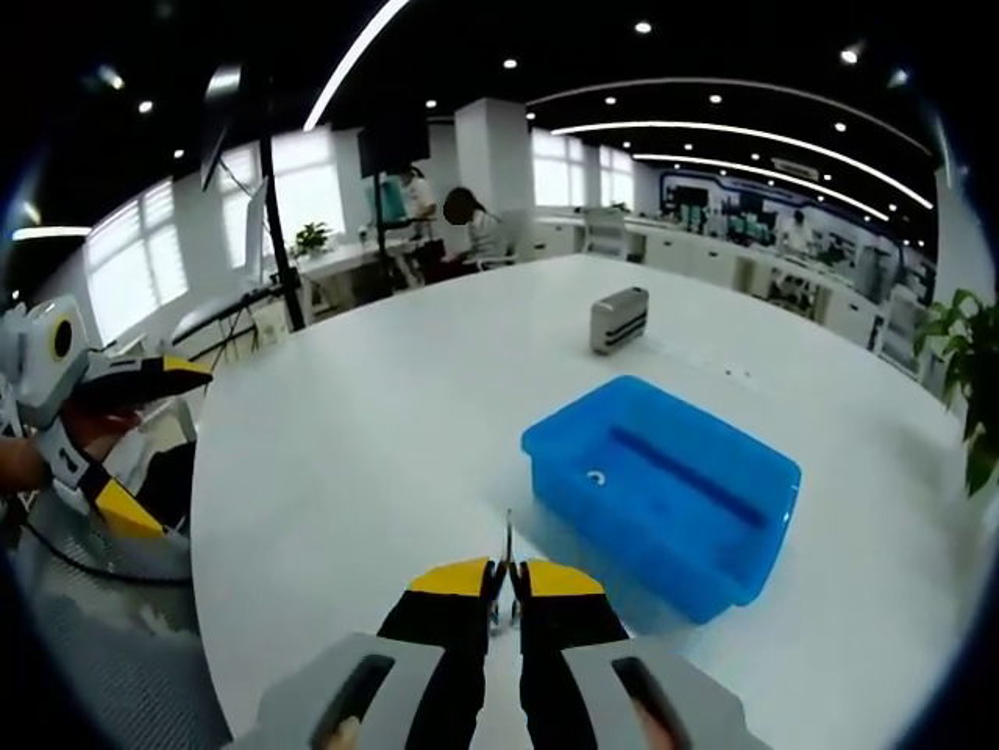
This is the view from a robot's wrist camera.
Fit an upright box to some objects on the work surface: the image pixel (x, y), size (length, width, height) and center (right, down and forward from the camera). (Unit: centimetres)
- blue plastic bin: [698, 510]; [17.5, 12.2, 5.0]; [11.2, 7.1, 18.3] cm

